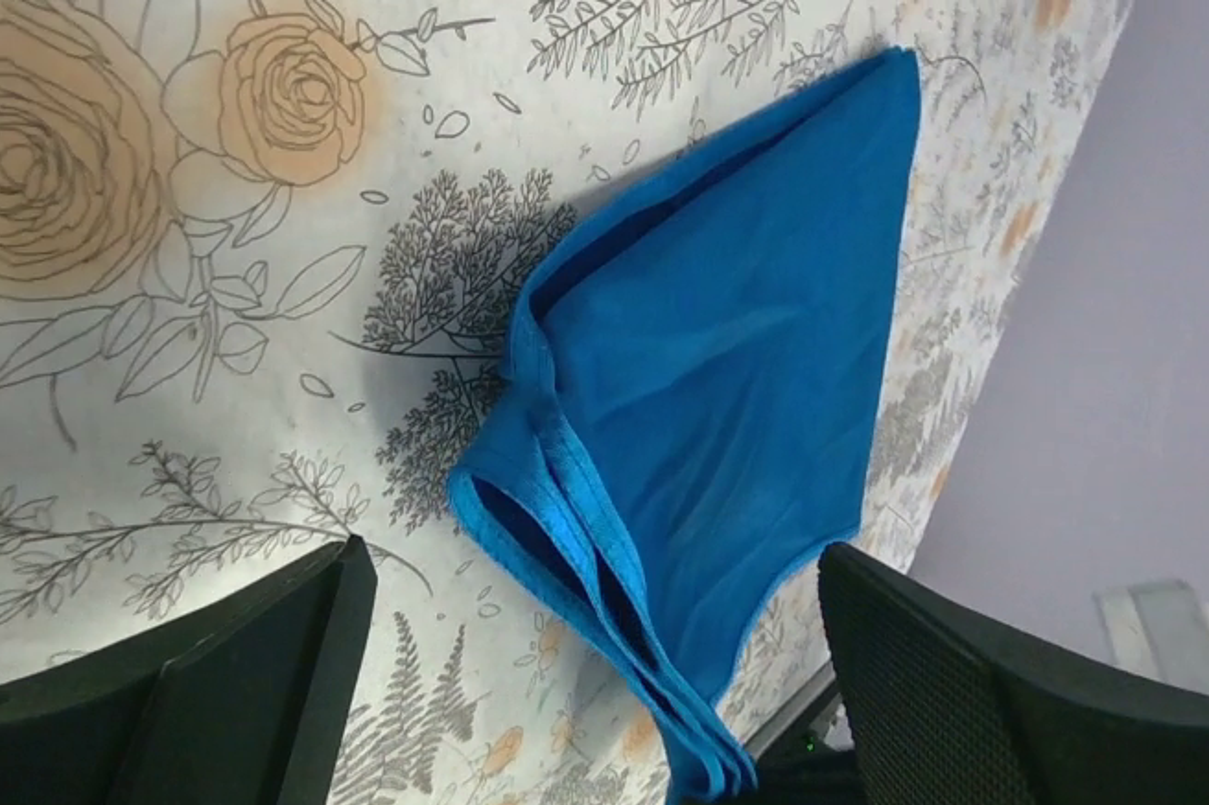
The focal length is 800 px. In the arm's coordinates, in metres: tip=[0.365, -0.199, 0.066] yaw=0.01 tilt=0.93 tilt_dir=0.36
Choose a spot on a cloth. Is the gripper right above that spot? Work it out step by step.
Cloth: at (664, 465)
Going straight down, the gripper lands at: (506, 506)
Error right in the image ≈ 0.097 m
Error up in the image ≈ -0.054 m (measured parallel to the ground, though from here the point appears above the landing spot)
Image right, in the arm's axes = (cos(yaw), sin(yaw)) = (cos(0.01), sin(0.01)) = (1.000, 0.010)
Image up, in the arm's axes = (-sin(yaw), cos(yaw)) = (-0.010, 1.000)
Move = error right × image right + error up × image up = 0.097 × (1.000, 0.010) + (-0.054) × (-0.010, 1.000) = (0.098, -0.053) m
New position = tip + move = (0.365, -0.199) + (0.098, -0.053) = (0.463, -0.252) m
Length of the move = √(0.098² + (-0.053)²) = 0.111 m
Lined up (within 0.02 m)? 0.111 ≥ 0.02, so no
